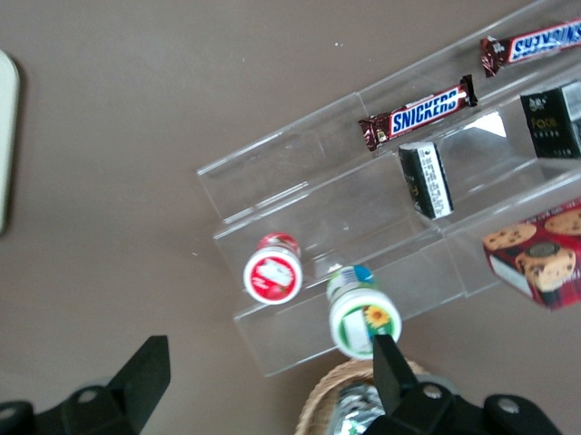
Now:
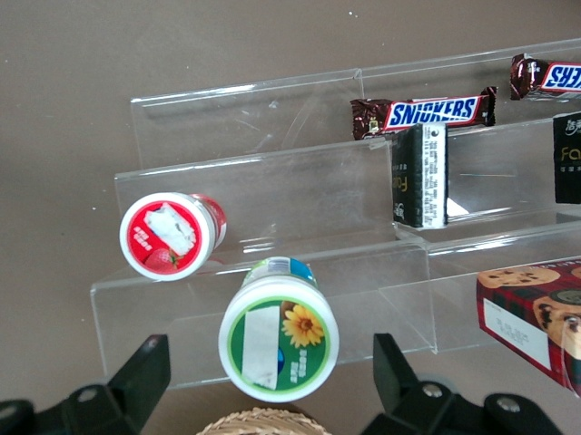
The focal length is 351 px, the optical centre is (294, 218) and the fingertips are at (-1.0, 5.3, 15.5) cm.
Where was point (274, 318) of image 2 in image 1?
[359, 316]
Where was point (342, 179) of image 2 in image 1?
[370, 191]
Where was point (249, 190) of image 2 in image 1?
[306, 219]
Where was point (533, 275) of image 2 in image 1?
[518, 234]
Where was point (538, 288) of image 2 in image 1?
[520, 246]
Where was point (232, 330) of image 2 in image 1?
[339, 328]
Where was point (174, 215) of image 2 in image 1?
[275, 264]
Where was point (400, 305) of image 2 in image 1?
[434, 274]
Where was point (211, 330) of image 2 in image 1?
[315, 321]
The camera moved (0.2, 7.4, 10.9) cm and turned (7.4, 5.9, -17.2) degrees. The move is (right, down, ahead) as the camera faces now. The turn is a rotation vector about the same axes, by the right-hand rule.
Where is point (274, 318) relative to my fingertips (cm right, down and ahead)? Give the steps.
In image 1: (359, 316)
Lens distortion: small
Without the rotation = (359, 316) rotated by (-7.4, -5.9, 17.2) degrees = (285, 375)
Shift in y = 375 - 318 = 57 px
Pixels from centre = 375 - 218 = 157 px
Depth = (focal length * move down - pixels from centre * move ahead) / shift = (351 * 7.4 - 157 * 10.9) / 57 = (2597.4 - 1711.3) / 57 = 886.1 / 57 = 15.5 cm
Right of the camera = (x - centre x) * depth / focal length = (274 - 294) * 15.5 / 351 = -0.9 cm
Down from the camera = (y - centre y) * depth / focal length = (318 - 218) * 15.5 / 351 = 4.4 cm
Offset = (right, down, depth) - fingertips = (-0.9, 4.4, 15.5) - (-1.0, 5.3, 15.5) = (0.1, -0.9, 0.0) cm
Would closing now pinch that exact spot? yes
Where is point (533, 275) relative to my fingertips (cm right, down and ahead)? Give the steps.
In image 1: (518, 234)
Lens distortion: small
Without the rotation = (518, 234) rotated by (-7.4, -5.9, 17.2) degrees = (455, 336)
Shift in x = 455 - 533 = -78 px
Pixels from centre = 455 - 294 = 161 px
Depth = (focal length * move right - pixels from centre * move ahead) / shift = (351 * 0.2 - 161 * 10.9) / (-78) = (70.2 - 1754.9) / (-78) = -1684.7 / (-78) = 21.6 cm
Right of the camera: about 14.9 cm
Down from the camera: about 3.6 cm
Offset = (right, down, depth) - fingertips = (14.9, 3.6, 21.6) - (-1.0, 5.3, 15.5) = (15.9, -1.7, 6.1) cm
Would closing now pinch that exact spot? no
